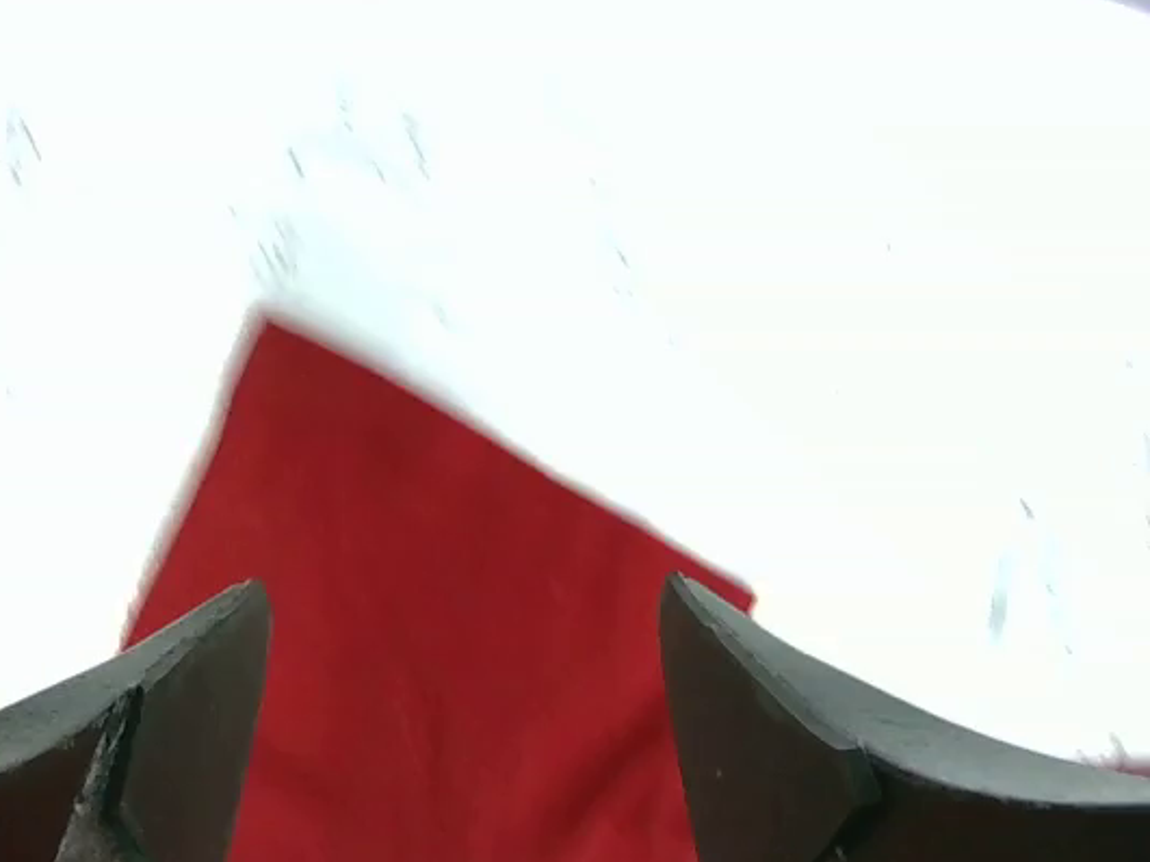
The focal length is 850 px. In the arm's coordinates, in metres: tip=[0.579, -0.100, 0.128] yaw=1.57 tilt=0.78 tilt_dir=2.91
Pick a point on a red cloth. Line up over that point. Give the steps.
Red cloth: at (464, 837)
Where the gripper would land: (385, 512)
Offset right in the picture: about 0.024 m
Offset up in the picture: about -0.107 m
Picture right, in the arm's axes = (cos(yaw), sin(yaw)) = (cos(1.57), sin(1.57)) = (0.001, 1.000)
Picture up, in the arm's axes = (-sin(yaw), cos(yaw)) = (-1.000, 0.001)
Move = offset right * picture right + offset up * picture up = 0.024 * (0.001, 1.000) + (-0.107) * (-1.000, 0.001) = (0.107, 0.024) m
New position = tip + move = (0.579, -0.100) + (0.107, 0.024) = (0.686, -0.076) m
Distance to move = sqrt(0.107^2 + 0.024^2) = 0.110 m
Already lined up (within 0.02 m)? 0.110 >= 0.02, so no
